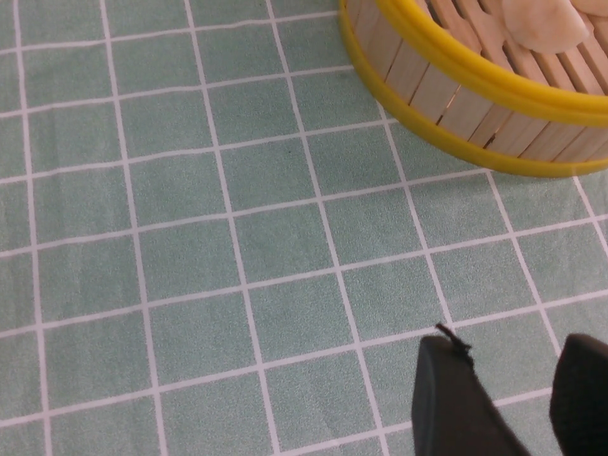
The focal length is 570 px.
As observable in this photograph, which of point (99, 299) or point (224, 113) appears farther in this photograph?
point (224, 113)

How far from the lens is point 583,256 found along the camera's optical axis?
31.6 centimetres

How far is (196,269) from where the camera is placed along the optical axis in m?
0.285

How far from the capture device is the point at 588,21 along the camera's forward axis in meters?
0.319

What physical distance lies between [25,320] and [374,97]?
220mm

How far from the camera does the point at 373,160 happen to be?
322 millimetres

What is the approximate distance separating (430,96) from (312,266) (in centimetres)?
10.5

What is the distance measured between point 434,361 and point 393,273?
196 mm

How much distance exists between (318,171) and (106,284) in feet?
0.414

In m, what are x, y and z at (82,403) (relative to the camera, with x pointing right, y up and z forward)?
(-0.100, -0.079, 0.255)

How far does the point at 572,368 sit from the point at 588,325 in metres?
0.218

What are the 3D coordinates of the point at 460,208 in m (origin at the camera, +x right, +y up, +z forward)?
(0.086, 0.011, 0.318)

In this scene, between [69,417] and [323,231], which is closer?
[69,417]

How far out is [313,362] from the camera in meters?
0.274

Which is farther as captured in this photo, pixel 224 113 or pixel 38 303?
pixel 224 113

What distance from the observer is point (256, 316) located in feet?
0.917

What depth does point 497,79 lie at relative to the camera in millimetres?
261

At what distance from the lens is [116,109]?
1.033ft

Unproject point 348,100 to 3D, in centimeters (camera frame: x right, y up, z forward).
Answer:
(2.6, 7.5, 33.6)

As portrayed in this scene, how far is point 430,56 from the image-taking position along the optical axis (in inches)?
10.61

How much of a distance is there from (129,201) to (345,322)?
0.127 m
